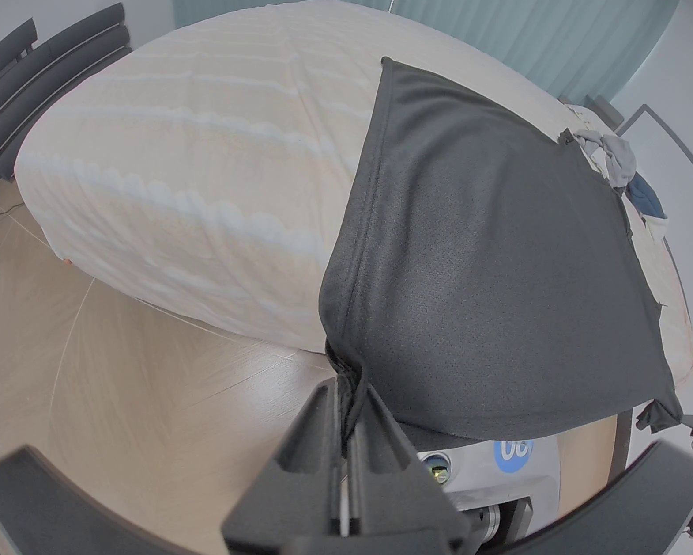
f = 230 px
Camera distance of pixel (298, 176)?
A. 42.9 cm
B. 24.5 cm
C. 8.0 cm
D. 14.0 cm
D.
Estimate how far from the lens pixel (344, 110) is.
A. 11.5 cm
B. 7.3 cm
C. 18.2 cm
C.
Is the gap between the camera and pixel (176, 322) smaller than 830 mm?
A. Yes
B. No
A.
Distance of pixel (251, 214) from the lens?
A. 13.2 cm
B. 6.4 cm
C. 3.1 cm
A.
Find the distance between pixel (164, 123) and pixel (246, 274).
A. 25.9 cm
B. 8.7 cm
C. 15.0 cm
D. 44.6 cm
C.
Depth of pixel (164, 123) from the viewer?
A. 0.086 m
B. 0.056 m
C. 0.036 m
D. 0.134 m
D.
